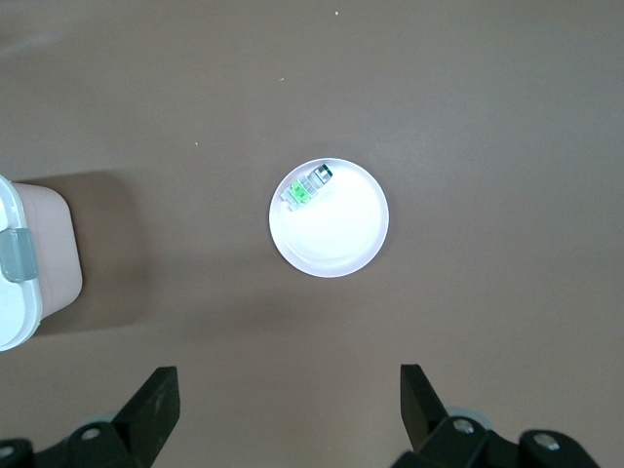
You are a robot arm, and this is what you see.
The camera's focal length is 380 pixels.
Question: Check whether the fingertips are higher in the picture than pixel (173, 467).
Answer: Yes.

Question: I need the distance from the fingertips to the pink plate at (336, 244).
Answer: 17.5in in a straight line.

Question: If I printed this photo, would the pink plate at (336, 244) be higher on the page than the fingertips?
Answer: Yes.

